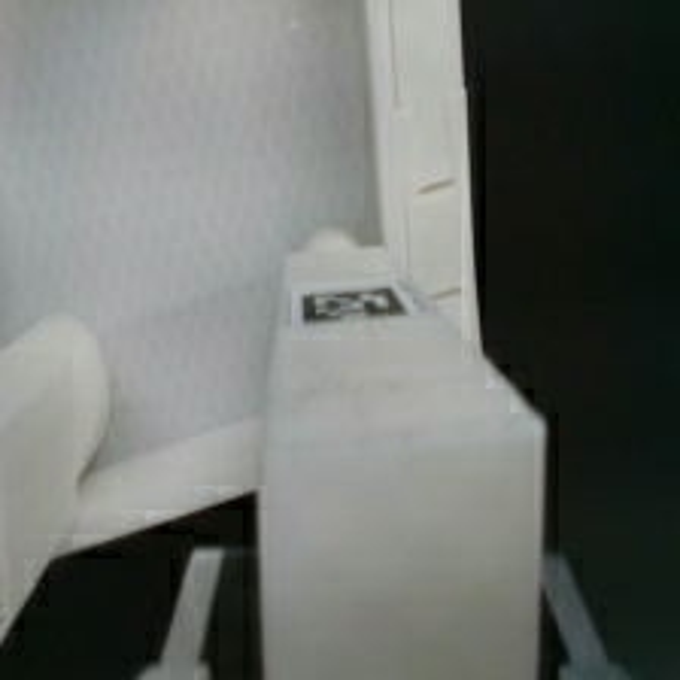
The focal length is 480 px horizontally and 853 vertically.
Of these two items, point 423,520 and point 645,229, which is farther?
point 645,229

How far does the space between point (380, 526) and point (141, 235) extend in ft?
0.453

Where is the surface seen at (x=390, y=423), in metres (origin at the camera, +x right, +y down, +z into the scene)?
(0.007, 0.007, 0.070)

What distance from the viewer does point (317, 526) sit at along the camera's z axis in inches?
2.70

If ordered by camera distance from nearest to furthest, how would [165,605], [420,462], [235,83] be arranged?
[420,462] → [235,83] → [165,605]

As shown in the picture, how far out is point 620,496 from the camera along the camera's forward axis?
0.663ft

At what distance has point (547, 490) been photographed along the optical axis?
0.655ft

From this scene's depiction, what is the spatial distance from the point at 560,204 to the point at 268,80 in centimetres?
11.3

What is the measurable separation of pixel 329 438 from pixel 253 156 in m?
0.120

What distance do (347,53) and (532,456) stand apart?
12.3 centimetres

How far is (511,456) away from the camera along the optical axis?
70 mm

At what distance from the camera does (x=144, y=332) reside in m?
0.181

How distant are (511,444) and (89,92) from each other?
161mm

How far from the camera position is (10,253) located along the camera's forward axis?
175 mm

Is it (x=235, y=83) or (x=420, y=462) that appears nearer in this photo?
(x=420, y=462)

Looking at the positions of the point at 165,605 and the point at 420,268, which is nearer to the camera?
the point at 420,268

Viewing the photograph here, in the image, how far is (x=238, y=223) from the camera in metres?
0.177

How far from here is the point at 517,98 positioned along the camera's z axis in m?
0.178

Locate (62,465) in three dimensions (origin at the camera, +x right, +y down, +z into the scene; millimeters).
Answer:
(-89, 23, 151)

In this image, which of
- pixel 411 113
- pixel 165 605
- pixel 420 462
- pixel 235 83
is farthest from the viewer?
pixel 165 605

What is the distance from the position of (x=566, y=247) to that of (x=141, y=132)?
161 mm

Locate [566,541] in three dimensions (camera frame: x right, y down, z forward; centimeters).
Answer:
(9.4, 4.9, 20.4)

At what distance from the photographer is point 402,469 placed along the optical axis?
2.71 inches
